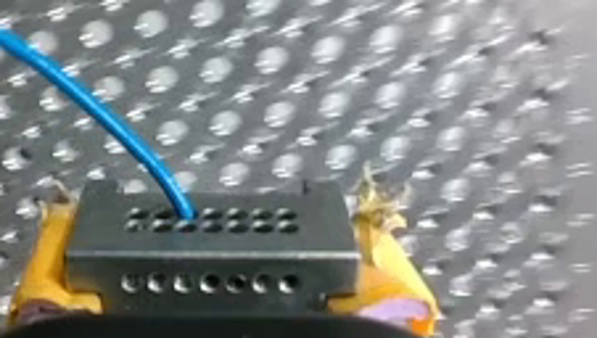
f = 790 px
distance camera to the grey connector at x=207, y=262: 11.8 cm.
distance from camera to the surface at x=22, y=135: 31.7 cm.
estimated 3D distance, the surface at x=550, y=331 to the grey connector at x=207, y=262: 26.8 cm.
the surface at x=508, y=1 distance to camera: 30.7 cm.
the surface at x=43, y=88 camera range: 31.3 cm.
the surface at x=508, y=1 / the surface at x=548, y=191 distance: 7.8 cm.
